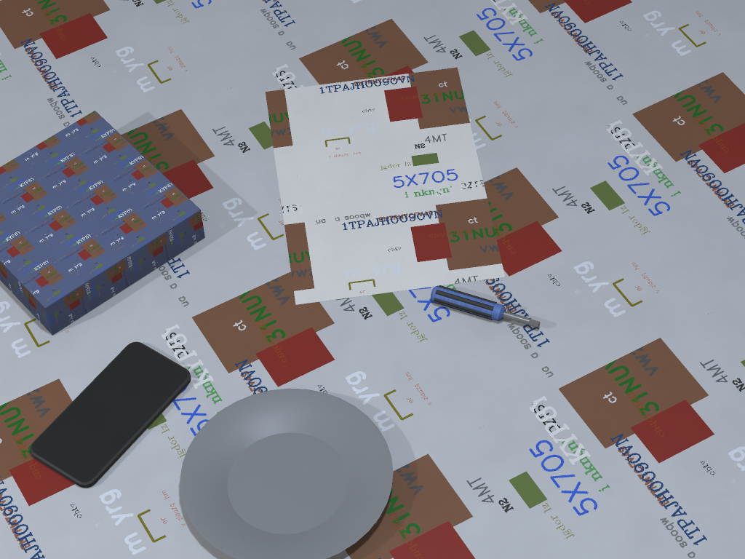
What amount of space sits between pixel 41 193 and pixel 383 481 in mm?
483

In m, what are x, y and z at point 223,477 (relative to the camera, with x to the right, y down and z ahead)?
(-0.138, 0.184, 1.921)

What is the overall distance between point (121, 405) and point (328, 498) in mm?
225

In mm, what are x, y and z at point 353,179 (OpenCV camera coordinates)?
(-20, -104, 2154)

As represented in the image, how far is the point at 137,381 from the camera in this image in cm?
199.2

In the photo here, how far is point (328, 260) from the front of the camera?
2.09 metres

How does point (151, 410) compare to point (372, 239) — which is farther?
point (372, 239)

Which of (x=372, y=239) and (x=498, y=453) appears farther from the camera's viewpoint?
(x=372, y=239)

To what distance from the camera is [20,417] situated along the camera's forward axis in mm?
1981

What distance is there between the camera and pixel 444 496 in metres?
1.90

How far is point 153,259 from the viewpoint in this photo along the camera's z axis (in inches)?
81.74

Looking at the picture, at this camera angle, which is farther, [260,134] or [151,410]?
[260,134]

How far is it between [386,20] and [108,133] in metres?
0.35

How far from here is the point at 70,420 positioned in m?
1.97

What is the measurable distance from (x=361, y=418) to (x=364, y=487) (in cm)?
7.4

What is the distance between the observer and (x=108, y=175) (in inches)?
83.14

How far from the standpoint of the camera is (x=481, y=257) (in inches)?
81.92
